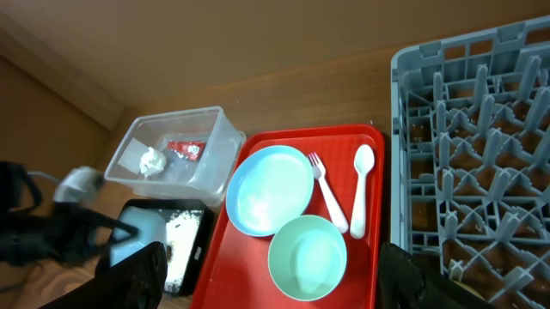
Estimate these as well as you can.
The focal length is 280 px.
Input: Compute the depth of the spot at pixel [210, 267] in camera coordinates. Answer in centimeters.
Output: 50.7 centimeters.
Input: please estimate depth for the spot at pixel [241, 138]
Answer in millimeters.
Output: 635 millimeters.
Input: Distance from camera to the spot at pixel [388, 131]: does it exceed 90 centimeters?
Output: No.
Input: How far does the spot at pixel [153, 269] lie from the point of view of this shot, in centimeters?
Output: 8.4 centimeters.
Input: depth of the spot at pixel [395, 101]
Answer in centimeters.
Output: 39.7 centimeters.
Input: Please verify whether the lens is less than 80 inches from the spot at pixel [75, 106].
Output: Yes.
